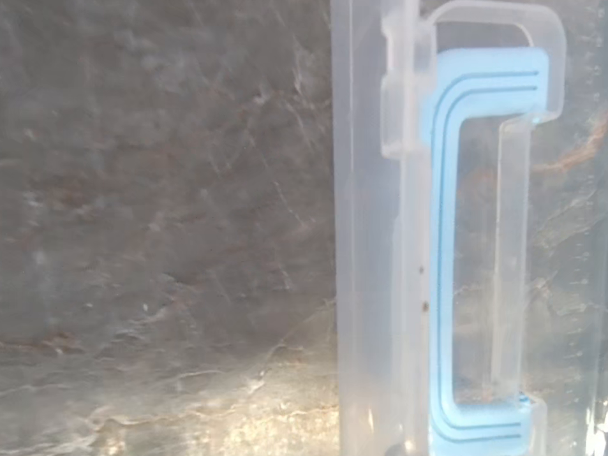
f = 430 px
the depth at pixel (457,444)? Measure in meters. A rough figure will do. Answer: I'd say 0.16m.
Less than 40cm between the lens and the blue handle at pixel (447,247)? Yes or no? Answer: yes
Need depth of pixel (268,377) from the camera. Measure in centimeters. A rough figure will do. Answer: Roughly 15cm.
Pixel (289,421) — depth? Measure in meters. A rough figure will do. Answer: 0.15m, roughly.
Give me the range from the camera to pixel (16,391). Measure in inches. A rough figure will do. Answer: About 6in.
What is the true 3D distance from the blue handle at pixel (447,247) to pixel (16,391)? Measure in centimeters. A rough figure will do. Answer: Approximately 14cm.
